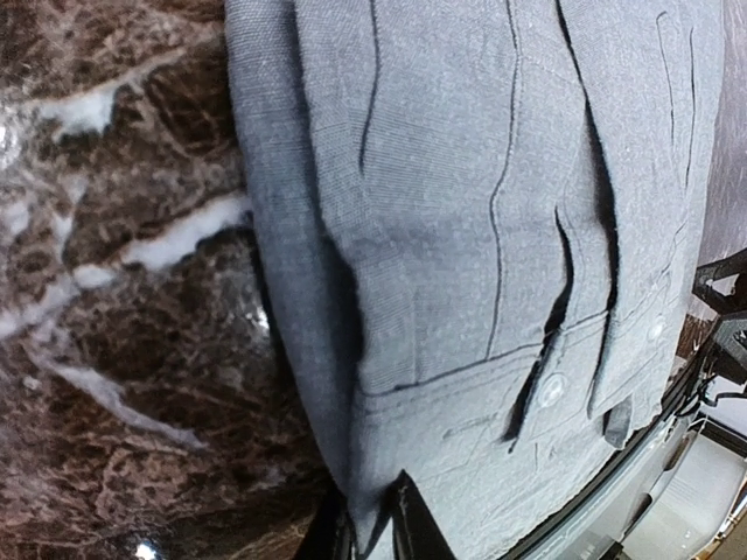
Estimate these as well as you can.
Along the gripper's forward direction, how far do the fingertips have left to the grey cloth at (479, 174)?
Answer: 1.6 centimeters
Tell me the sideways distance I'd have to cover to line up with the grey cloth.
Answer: right by 2.1 centimeters
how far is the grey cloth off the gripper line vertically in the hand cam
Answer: up by 7.6 centimeters
